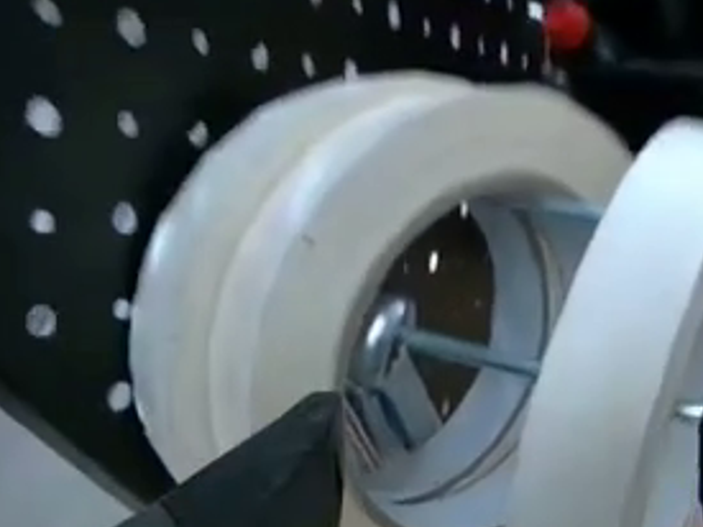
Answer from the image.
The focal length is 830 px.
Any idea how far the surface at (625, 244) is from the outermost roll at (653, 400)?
1.1 inches
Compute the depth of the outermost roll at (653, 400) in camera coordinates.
5.0 inches
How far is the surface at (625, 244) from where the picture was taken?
5.5 inches
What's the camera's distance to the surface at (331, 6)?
8.3 inches
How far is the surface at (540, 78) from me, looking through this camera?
12.4 inches
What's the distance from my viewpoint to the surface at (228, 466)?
3.3 inches
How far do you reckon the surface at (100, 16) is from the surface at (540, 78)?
7.8 inches
